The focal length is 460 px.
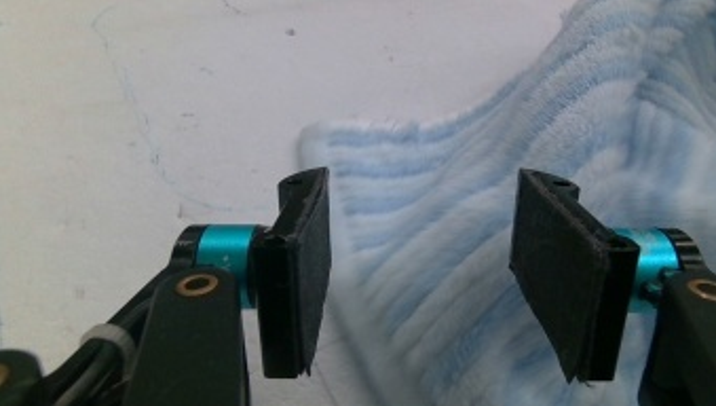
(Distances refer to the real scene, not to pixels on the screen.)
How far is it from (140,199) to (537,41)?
9.97 inches

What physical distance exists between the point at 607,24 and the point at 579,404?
14.3 centimetres

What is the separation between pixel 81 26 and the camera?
235mm

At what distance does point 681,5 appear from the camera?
209mm

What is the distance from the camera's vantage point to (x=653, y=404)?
0.225ft

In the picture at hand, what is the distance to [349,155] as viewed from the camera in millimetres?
194

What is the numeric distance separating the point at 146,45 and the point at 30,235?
119 mm

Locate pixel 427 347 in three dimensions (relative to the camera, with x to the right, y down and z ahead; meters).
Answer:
(0.019, 0.039, 0.125)

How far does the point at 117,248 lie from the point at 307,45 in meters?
0.149

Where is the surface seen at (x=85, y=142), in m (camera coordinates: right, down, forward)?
(-0.106, -0.024, 0.182)

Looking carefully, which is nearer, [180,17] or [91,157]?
[91,157]

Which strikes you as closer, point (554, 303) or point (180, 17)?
point (554, 303)

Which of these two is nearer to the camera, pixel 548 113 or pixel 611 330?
pixel 611 330

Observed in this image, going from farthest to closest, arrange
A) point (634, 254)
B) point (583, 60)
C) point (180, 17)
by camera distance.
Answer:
point (180, 17), point (583, 60), point (634, 254)

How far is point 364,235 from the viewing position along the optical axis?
0.167 metres

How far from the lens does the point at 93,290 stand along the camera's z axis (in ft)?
0.467

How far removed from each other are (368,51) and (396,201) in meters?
0.111

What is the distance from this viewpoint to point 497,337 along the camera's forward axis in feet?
0.401

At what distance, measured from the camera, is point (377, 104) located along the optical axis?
222mm

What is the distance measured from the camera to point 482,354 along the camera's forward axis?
119 mm

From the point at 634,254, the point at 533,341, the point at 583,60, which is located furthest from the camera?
the point at 583,60

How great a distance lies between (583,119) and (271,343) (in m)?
0.142

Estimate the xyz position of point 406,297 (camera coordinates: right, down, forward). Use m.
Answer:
(0.015, 0.029, 0.143)
